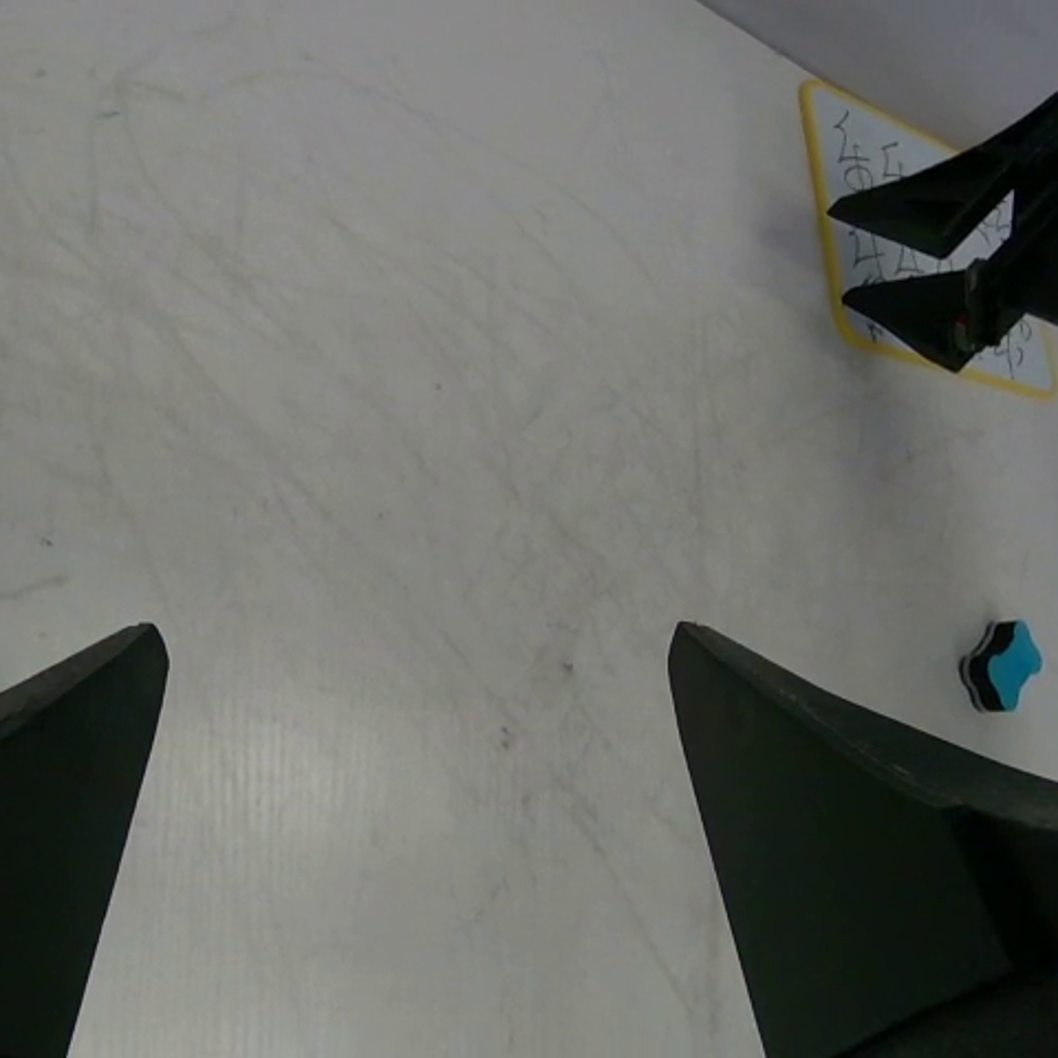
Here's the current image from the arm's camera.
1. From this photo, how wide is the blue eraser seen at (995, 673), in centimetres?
The blue eraser seen at (995, 673): about 4.2 centimetres.
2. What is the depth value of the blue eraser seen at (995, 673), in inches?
Its depth is about 22.4 inches.
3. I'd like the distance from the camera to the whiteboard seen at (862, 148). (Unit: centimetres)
About 64.4 centimetres from the camera.
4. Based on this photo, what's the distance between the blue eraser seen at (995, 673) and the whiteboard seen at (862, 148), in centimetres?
39.3 centimetres or so.
